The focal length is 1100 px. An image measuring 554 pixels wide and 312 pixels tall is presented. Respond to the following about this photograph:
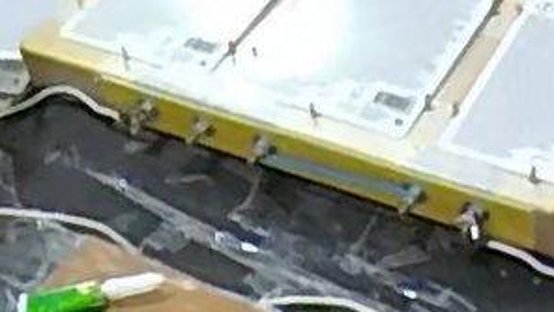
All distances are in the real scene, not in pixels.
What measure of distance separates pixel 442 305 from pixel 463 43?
17.1cm

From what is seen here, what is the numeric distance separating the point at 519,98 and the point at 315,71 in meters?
0.12

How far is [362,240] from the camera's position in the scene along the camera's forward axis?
61.5cm

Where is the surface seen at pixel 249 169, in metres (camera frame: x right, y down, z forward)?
(-0.016, 0.008, 0.665)

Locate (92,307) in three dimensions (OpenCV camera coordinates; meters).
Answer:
(-0.098, 0.081, 0.595)

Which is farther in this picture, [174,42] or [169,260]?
[174,42]

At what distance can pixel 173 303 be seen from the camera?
586 mm

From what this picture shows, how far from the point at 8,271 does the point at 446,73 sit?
0.28 m

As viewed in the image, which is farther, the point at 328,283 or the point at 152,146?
the point at 152,146

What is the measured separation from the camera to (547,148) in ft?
1.94

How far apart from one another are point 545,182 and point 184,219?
0.21m

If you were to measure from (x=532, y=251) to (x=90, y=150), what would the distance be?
0.921 feet

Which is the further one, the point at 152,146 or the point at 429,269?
the point at 152,146

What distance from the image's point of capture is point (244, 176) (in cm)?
66.3

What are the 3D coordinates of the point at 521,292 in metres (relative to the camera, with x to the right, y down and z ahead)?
(0.130, 0.073, 0.578)

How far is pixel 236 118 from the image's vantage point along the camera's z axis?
0.65 m

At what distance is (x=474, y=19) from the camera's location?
675mm

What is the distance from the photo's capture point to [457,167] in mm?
596

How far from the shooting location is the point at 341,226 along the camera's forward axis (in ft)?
2.05

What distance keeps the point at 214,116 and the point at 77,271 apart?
121 mm

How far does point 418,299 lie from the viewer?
58.4 centimetres
